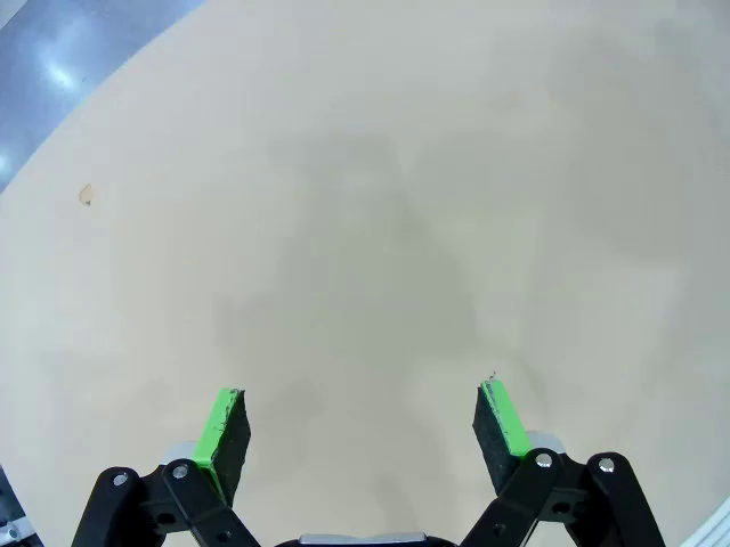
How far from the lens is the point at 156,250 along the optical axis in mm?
265

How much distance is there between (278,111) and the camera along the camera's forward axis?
268mm

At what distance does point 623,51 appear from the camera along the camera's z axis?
0.25m

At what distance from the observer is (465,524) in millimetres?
223

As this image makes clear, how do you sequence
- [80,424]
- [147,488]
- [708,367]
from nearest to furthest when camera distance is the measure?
1. [147,488]
2. [708,367]
3. [80,424]

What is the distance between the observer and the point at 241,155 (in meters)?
0.27

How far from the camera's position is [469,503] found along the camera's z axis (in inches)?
8.83

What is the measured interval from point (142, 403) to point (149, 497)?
0.20 meters

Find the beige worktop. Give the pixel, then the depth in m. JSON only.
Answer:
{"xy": [479, 172], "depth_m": 0.248}

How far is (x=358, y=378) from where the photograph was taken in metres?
0.24

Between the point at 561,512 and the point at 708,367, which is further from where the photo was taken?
the point at 708,367

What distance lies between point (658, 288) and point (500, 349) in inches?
4.76

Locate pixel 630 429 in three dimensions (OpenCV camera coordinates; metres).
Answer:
(0.173, 0.097, 0.218)

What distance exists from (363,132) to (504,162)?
0.308 feet

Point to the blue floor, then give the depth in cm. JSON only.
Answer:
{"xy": [57, 67], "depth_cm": 126.4}

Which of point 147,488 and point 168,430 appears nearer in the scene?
point 147,488

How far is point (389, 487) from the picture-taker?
0.757ft

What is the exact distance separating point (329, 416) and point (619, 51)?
1.140ft

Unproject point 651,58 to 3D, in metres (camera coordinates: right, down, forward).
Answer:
(0.237, -0.182, 0.245)
